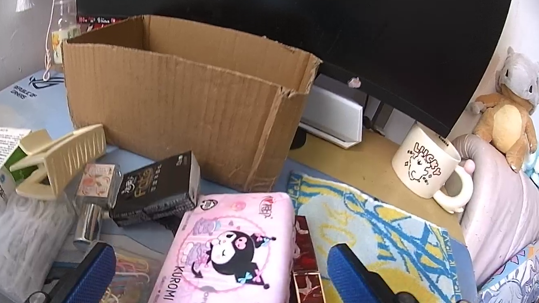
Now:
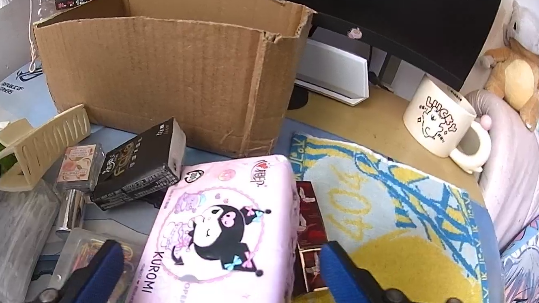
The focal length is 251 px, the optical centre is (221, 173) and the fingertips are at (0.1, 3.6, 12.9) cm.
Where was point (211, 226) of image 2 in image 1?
[226, 248]
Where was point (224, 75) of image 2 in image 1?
[241, 118]
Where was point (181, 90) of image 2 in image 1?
[201, 127]
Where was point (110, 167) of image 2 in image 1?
[130, 188]
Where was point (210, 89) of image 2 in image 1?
[227, 129]
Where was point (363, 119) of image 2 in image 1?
[354, 161]
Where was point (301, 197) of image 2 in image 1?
[297, 229]
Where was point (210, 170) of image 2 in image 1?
[223, 201]
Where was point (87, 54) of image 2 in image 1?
[116, 79]
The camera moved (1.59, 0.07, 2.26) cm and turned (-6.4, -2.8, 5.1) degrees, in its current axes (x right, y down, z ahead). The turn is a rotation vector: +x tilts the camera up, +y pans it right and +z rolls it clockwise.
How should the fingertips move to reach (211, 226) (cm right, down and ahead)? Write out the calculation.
In image 1: (226, 248)
Lens distortion: small
With the camera's turn undone = (226, 248) rotated by (6.4, 2.8, -5.1) degrees = (243, 217)
Shift in x = 243 - 211 = 32 px
Pixels from centre = 243 - 221 = 22 px
Depth = (focal length × move right - pixels from centre × move ahead) / shift = (251 × 1.59 - 22 × 2.26) / 32 = (399.09 - 49.72) / 32 = 349.37 / 32 = 10.9 cm
Right of the camera = (x - centre x) × depth / focal length = (211 - 221) × 10.9 / 251 = -0.4 cm
Down from the camera = (y - centre y) × depth / focal length = (226 - 173) × 10.9 / 251 = 2.3 cm
From the fingertips = (right, down, depth) - fingertips = (-0.4, 2.3, 10.9) - (0.1, 3.6, 12.9) = (-0.5, -1.3, -2.0) cm
Is that point where the fingertips would close? maybe
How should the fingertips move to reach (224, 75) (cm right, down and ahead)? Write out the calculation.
In image 1: (241, 118)
Lens distortion: small
With the camera's turn undone = (241, 118) rotated by (6.4, 2.8, -5.1) degrees = (248, 85)
Shift in x = 248 - 224 = 24 px
Pixels from centre = 248 - 221 = 27 px
Depth = (focal length × move right - pixels from centre × move ahead) / shift = (251 × 1.59 - 27 × 2.26) / 24 = (399.09 - 61.02) / 24 = 338.07 / 24 = 14.1 cm
Right of the camera ≈ 0.2 cm
Down from the camera ≈ -5.9 cm
From the fingertips = (right, down, depth) - fingertips = (0.2, -5.9, 14.1) - (0.1, 3.6, 12.9) = (0.1, -9.5, 1.2) cm
Is that point where the fingertips would close? no
